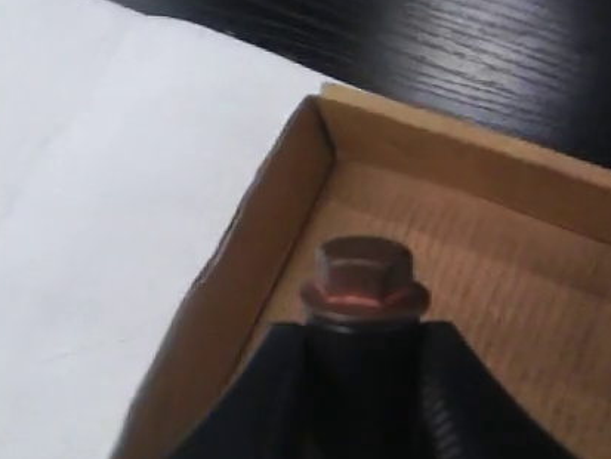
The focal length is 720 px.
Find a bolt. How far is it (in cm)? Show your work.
Pixel: (363, 282)
Endpoints: (314, 279), (414, 279)
Size in pixels = 414 − 314 = 100 px
Real size ≈ 1.5 cm
Distance = focal length × real size / size in pixels = 720 × 1.5 / 100 = 10.8 cm
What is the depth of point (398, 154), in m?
0.24
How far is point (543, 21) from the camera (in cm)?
27.0
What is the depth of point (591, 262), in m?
0.23
